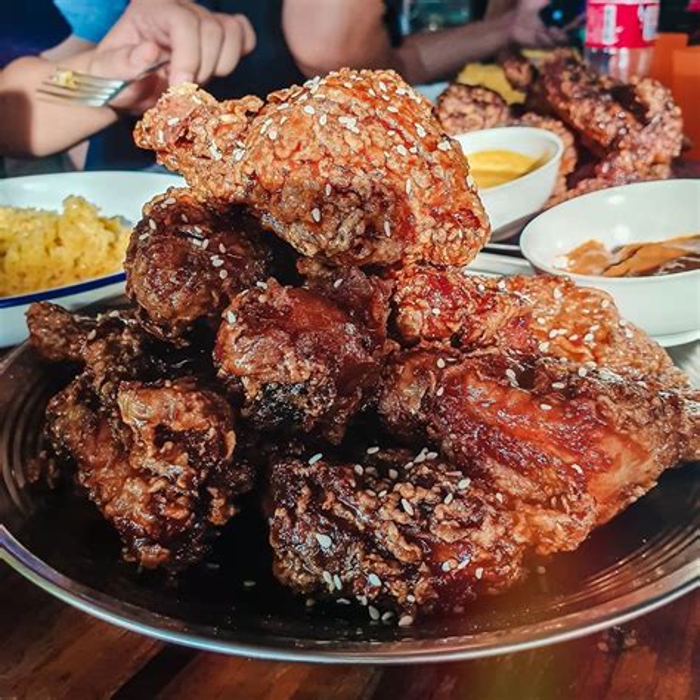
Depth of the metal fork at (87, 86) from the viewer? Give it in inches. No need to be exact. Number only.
29

